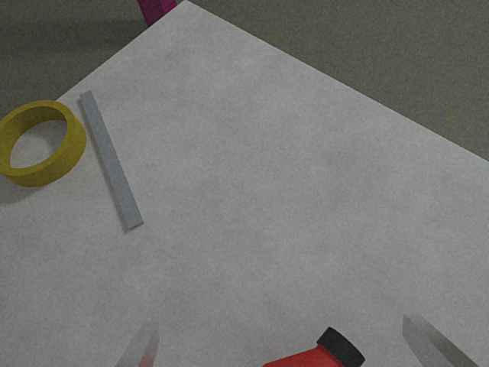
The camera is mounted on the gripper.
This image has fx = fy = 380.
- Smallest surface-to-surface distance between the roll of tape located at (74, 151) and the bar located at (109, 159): 0.008 meters
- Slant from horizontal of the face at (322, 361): 34 degrees
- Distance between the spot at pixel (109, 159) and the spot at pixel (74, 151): 0.036 meters
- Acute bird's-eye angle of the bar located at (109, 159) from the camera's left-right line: 63 degrees
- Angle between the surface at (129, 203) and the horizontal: 1 degree
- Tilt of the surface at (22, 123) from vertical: 0 degrees
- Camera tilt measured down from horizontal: 61 degrees
